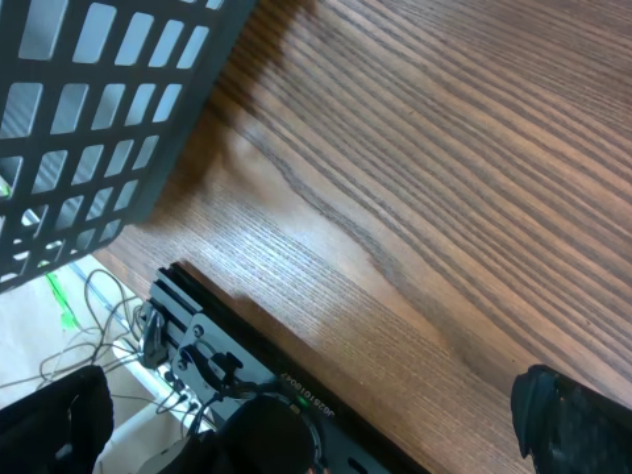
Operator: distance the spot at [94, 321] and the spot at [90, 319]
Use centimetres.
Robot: 2.8
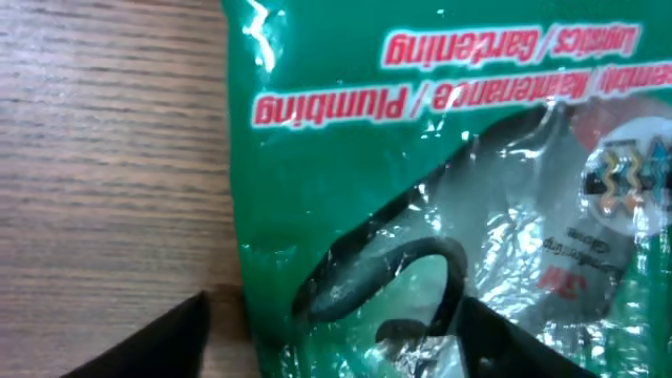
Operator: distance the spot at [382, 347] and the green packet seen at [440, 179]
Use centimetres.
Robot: 4.8
